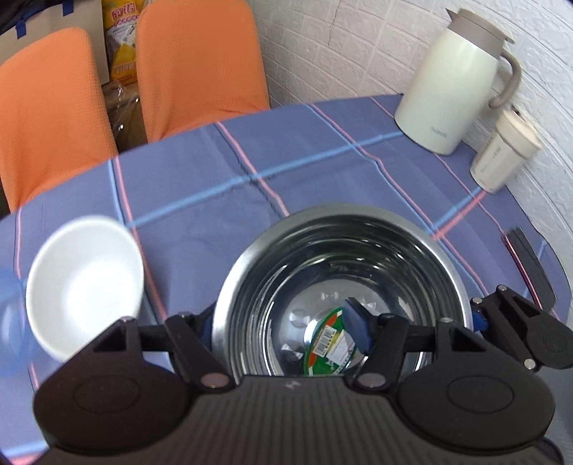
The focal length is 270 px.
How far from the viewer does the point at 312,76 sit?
74.0 cm

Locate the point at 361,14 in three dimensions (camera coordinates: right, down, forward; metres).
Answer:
(0.165, -0.567, 0.483)

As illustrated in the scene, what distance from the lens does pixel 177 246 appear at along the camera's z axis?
0.762ft

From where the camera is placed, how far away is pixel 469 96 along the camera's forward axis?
31.5 cm

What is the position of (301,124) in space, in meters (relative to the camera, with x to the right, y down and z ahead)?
(0.007, -0.168, 0.370)

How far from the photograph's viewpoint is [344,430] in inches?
1.74

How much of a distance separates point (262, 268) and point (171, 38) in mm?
730

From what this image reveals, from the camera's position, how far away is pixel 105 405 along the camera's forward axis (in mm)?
41

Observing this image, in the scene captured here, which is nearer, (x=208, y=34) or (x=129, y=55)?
(x=208, y=34)

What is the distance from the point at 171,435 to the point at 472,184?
1.658ft

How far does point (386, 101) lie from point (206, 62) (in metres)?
0.506

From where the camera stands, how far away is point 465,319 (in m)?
0.126

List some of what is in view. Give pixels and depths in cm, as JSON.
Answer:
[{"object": "blue plaid cloth", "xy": [304, 171], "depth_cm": 31.5}, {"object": "white jug", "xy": [451, 82], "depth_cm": 31.0}, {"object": "white brick-pattern wall", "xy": [340, 47], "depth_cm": 59.5}]

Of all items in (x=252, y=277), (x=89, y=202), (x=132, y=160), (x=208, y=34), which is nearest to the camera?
(x=252, y=277)

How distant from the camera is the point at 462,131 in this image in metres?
0.375

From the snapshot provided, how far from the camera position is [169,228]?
0.240m

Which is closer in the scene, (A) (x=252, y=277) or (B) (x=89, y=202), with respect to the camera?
(A) (x=252, y=277)

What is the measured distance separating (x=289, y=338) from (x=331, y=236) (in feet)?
0.223
